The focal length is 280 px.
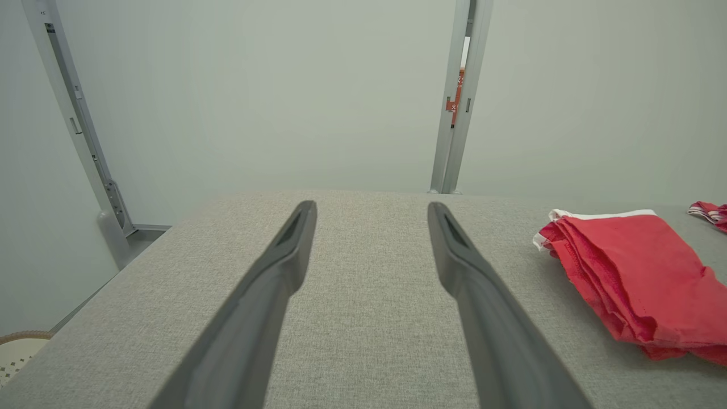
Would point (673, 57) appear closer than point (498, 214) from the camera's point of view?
No

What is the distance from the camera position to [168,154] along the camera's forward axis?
0.793 m

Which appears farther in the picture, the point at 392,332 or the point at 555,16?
the point at 555,16

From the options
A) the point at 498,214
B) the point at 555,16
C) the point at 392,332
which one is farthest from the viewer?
the point at 555,16

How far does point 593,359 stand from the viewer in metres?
0.221

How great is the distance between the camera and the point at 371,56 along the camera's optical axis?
0.673m

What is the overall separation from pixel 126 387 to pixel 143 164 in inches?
32.06

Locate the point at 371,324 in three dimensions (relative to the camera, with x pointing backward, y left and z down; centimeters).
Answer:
(-24.8, -0.5, 11.5)

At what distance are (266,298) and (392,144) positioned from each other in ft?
2.382

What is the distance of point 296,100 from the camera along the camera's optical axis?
2.370ft

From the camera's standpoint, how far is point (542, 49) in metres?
0.652

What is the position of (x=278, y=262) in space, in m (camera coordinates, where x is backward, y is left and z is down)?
(-0.076, 0.024, 0.018)

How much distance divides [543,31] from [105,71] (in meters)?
1.105

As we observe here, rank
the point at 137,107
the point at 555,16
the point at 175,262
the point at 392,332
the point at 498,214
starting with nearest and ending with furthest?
the point at 392,332 < the point at 175,262 < the point at 498,214 < the point at 555,16 < the point at 137,107

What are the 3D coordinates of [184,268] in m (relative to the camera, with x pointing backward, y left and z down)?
(-0.315, 0.208, 0.084)

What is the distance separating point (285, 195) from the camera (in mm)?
481

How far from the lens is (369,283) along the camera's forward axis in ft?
0.949

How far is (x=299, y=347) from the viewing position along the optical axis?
22.7cm

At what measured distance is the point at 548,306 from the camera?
267 millimetres

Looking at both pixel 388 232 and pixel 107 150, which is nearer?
pixel 388 232

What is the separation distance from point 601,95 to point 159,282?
982mm

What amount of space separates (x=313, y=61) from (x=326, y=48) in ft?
0.143

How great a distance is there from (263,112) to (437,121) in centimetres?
46.3
